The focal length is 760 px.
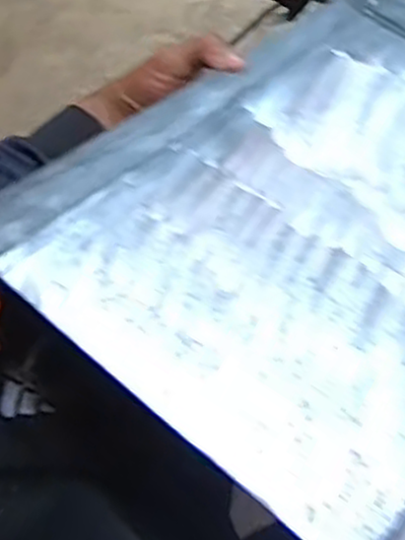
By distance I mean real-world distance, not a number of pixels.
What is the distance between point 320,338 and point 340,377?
0.026 meters

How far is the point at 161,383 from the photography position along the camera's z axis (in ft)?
1.365

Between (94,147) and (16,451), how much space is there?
19.3 centimetres

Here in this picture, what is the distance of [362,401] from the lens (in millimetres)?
432

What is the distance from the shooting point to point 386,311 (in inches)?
18.75

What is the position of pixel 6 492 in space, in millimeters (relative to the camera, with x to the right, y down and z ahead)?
(-111, 124, 483)

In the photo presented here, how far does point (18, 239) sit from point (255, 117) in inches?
8.57

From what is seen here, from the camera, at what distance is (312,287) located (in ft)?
1.555

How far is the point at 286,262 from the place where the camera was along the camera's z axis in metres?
0.487

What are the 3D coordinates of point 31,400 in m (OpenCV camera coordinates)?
(-0.106, 0.079, 0.514)

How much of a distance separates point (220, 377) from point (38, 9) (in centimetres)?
105.7

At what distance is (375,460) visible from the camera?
0.412m

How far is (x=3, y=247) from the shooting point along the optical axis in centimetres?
44.1

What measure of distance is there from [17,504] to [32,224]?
0.520 ft

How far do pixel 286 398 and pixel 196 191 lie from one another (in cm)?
16.1

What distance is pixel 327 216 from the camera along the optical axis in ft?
1.707

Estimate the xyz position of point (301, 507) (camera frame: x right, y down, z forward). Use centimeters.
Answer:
(4.9, 11.2, 39.1)

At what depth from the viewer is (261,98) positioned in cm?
58.7
